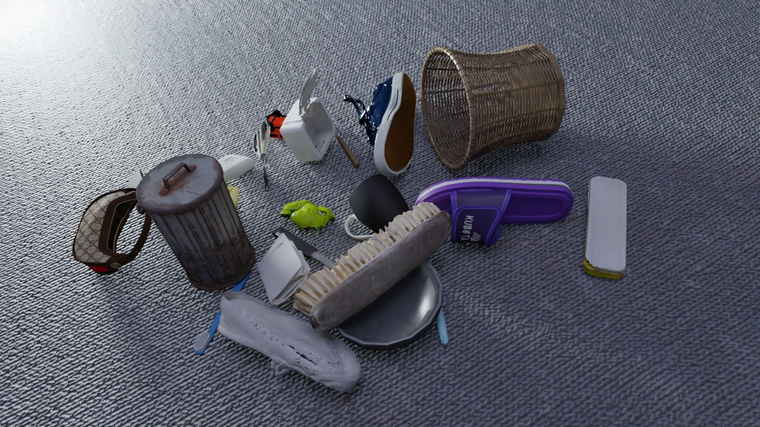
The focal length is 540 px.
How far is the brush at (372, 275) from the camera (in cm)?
80.9
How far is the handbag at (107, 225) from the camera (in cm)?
97.4
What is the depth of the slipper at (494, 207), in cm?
90.3
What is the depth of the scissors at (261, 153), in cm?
109.8
